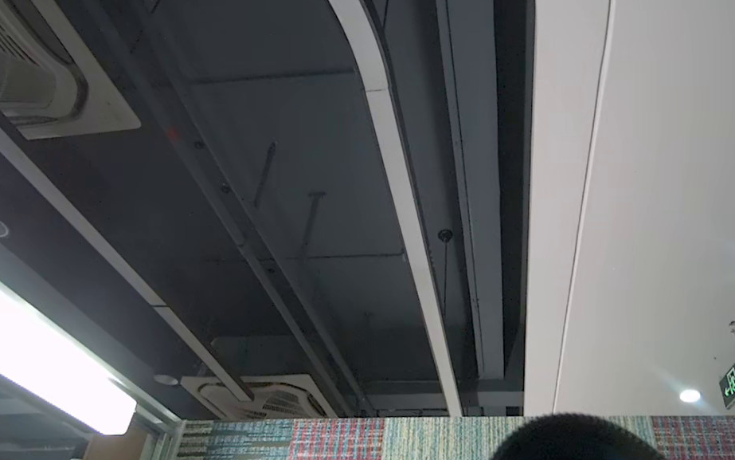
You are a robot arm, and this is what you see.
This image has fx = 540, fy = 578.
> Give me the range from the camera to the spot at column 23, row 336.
2.1 feet
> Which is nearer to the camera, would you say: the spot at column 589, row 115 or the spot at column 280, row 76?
The spot at column 589, row 115
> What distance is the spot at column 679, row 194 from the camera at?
6.3 feet
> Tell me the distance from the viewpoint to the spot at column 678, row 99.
5.3 feet
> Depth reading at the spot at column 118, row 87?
6.7 feet
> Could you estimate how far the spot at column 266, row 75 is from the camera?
9.4 feet
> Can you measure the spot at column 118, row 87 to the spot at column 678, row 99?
6.2 feet
